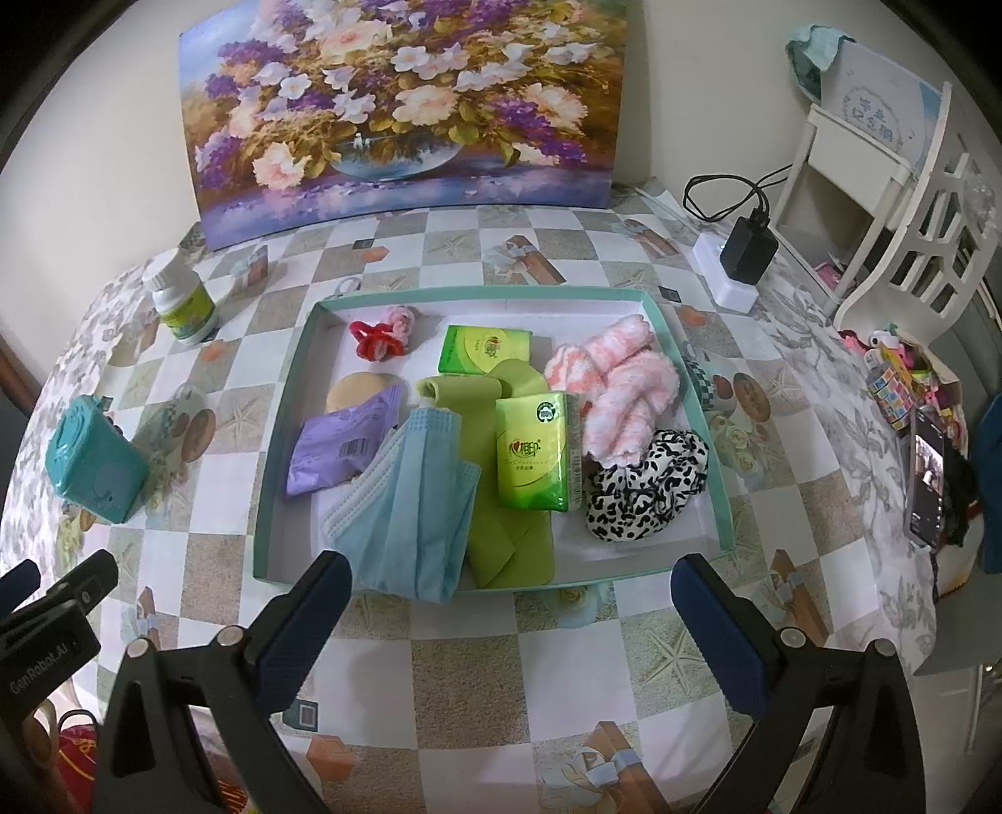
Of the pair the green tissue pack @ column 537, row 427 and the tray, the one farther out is the tray.
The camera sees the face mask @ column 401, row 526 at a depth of 16.3 centimetres.
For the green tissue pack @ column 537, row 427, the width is 4.8 centimetres.
